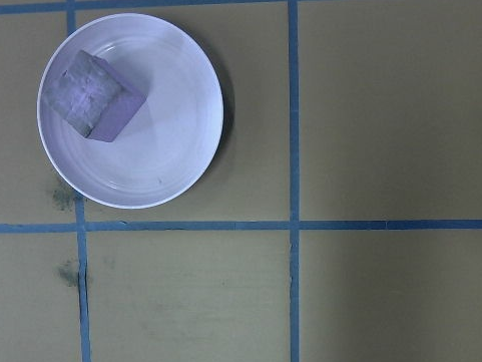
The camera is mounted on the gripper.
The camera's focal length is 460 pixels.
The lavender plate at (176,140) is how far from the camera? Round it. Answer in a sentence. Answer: The z-distance from the camera to the lavender plate at (176,140) is 0.50 m.
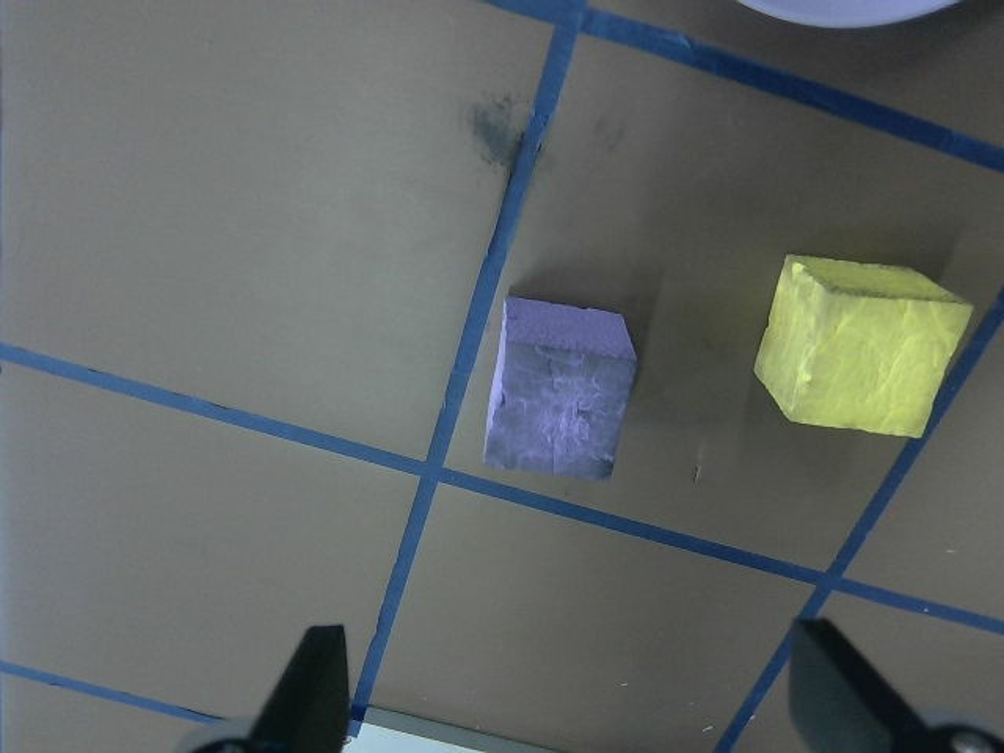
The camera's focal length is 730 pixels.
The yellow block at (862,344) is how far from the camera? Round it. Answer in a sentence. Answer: The z-distance from the camera to the yellow block at (862,344) is 0.30 m.
